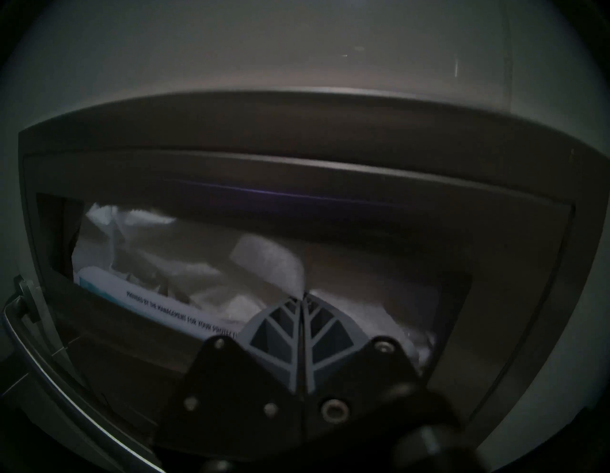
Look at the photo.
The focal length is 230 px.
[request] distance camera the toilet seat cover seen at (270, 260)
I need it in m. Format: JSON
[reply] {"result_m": 0.127}
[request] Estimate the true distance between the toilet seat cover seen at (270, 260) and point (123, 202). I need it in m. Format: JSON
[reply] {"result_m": 0.090}
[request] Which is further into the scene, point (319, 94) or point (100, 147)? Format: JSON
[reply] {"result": "point (100, 147)"}
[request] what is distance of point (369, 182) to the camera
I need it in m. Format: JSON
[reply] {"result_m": 0.084}
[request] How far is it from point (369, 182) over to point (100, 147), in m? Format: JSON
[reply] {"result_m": 0.147}
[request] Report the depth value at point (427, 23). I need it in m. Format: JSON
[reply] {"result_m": 0.069}
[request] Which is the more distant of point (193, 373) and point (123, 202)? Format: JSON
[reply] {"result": "point (123, 202)"}
